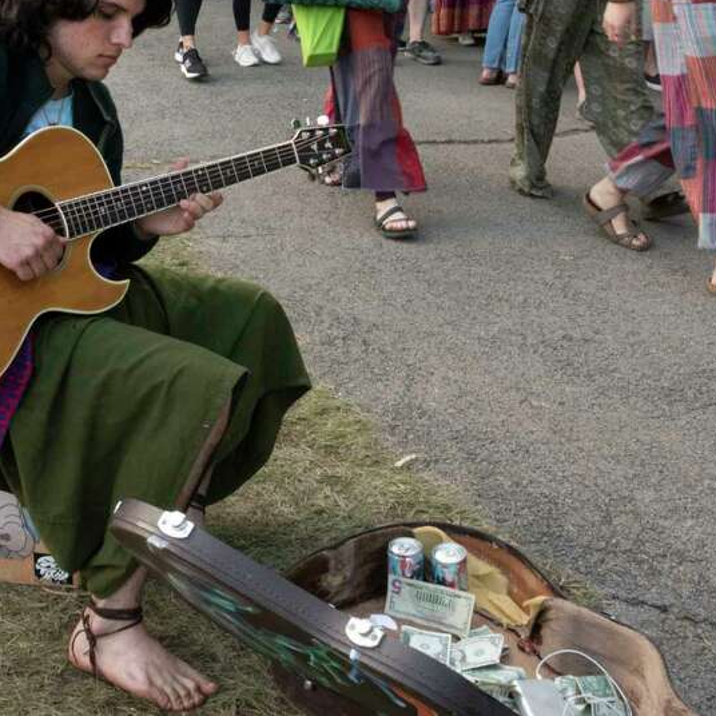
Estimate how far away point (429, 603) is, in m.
2.871
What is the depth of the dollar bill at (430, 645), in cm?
274.8
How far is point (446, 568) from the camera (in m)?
2.883
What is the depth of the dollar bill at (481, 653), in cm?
273.0
